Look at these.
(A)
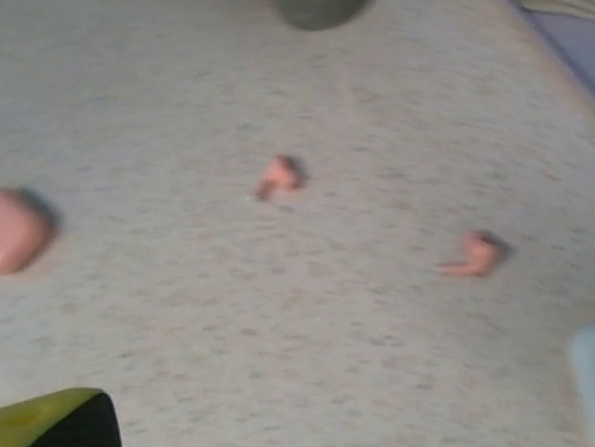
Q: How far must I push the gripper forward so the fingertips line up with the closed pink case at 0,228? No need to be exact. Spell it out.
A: twenty-four centimetres
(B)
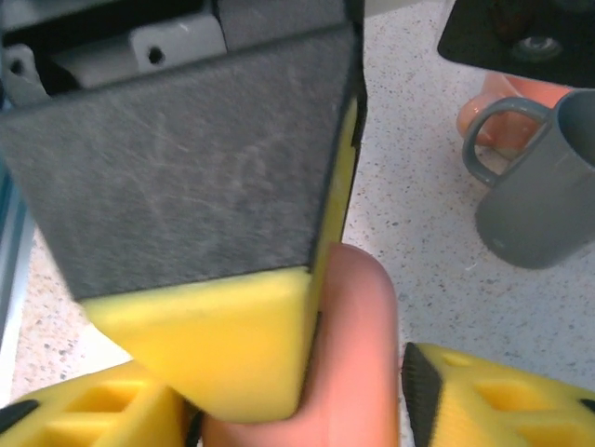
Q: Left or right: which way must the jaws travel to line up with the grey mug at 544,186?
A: right
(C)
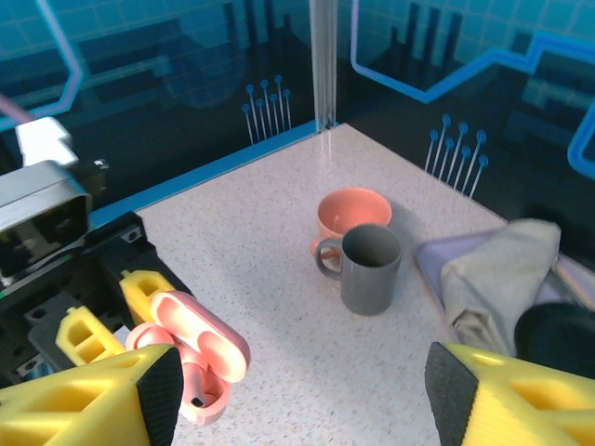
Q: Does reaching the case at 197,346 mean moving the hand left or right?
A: left
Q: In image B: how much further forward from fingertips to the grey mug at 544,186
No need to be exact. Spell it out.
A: fifteen centimetres
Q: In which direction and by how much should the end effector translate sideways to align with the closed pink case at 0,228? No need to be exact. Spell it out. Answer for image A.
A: left twenty-two centimetres
